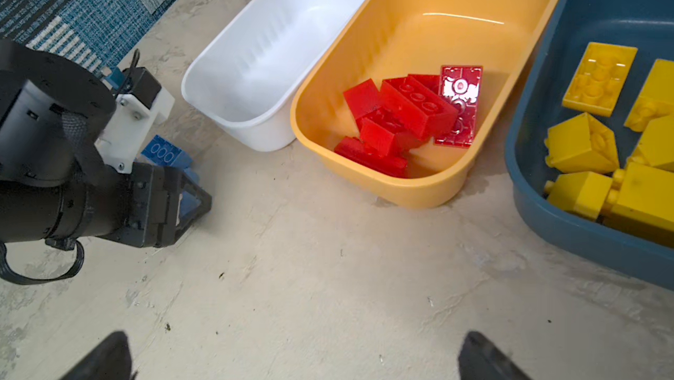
Find the distance between the white tub at 243,78 and the camera.
[A] 78.2 centimeters [B] 29.7 centimeters [C] 127.0 centimeters [D] 48.2 centimeters

D

Along the gripper's pointing direction, would the yellow-orange tub at 454,8 lie beyond a 20 centimeters advance?
[A] No [B] Yes

B

What planar nudge makes the fingers point straight at the yellow-orange tub at 454,8?
[A] left by 17.8 centimeters, up by 4.6 centimeters [B] right by 17.8 centimeters, down by 4.6 centimeters [C] left by 17.8 centimeters, down by 4.6 centimeters [D] right by 17.8 centimeters, up by 4.6 centimeters

D

